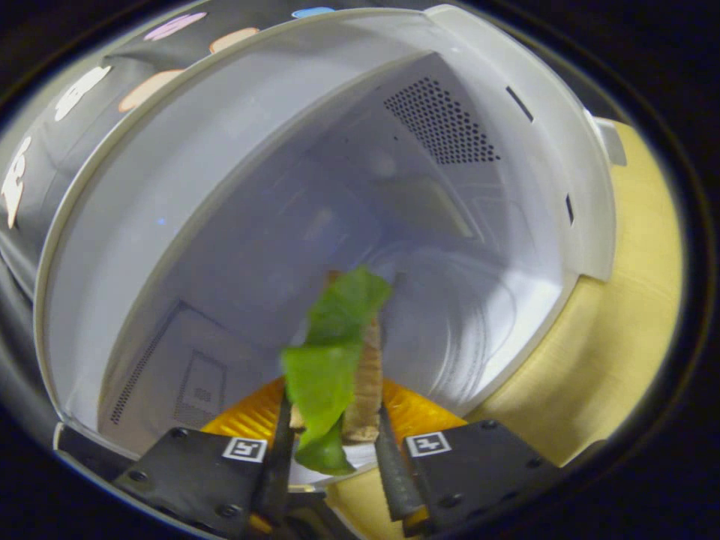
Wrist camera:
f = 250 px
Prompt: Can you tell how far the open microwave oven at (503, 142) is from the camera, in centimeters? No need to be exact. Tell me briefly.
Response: The z-distance from the camera to the open microwave oven at (503, 142) is 8 centimetres.

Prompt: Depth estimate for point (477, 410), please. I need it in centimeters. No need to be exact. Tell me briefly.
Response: The z-distance from the camera to point (477, 410) is 15 centimetres.

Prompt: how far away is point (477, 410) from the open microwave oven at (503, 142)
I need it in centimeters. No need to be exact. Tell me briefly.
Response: The open microwave oven at (503, 142) and point (477, 410) are 20 centimetres apart.

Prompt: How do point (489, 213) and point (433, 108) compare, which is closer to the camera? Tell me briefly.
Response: Between point (489, 213) and point (433, 108), the one closer to the camera is point (433, 108).

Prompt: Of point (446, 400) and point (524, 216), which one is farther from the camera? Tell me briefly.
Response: Between point (524, 216) and point (446, 400), the more distant from the lens is point (446, 400).

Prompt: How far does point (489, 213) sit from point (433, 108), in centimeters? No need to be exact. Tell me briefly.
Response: The vector from point (433, 108) to point (489, 213) has a length of 8 centimetres.

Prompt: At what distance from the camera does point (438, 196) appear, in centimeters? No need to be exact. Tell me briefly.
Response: The camera sees point (438, 196) at a depth of 16 centimetres.

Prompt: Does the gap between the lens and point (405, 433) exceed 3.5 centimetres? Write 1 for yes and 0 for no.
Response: 1

